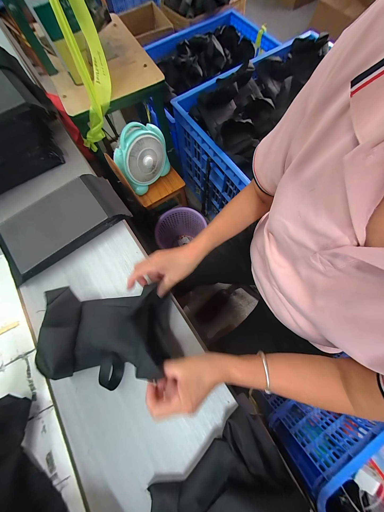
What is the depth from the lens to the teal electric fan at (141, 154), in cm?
74.8
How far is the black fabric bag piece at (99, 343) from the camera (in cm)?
33.6
